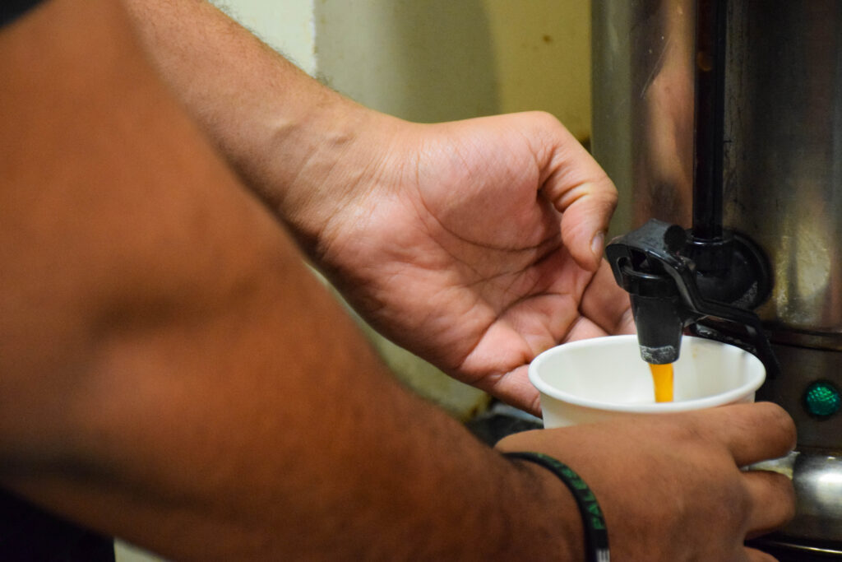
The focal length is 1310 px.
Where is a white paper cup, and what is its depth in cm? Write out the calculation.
Position in the image: (631, 383)
Edge pixels: (534, 384), (765, 373)
Apparent size = √((765 − 534)² + (384 − 373)²) = 231 px
Real size ≈ 8.1 cm
Distance from the camera = focal length × real size ÷ apparent size = 1310 × 8.1 ÷ 231 = 45.9 cm
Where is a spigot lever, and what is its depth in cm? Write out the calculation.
Position in the image: (682, 296)
Edge pixels: (608, 244), (779, 365)
Apparent size = √((779 − 608)² + (365 − 244)²) = 209 px
Real size ≈ 6.9 cm
Distance from the camera = focal length × real size ÷ apparent size = 1310 × 6.9 ÷ 209 = 43.2 cm
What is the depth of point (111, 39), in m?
0.306
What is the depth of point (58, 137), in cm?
29.8
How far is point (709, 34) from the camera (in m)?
0.434
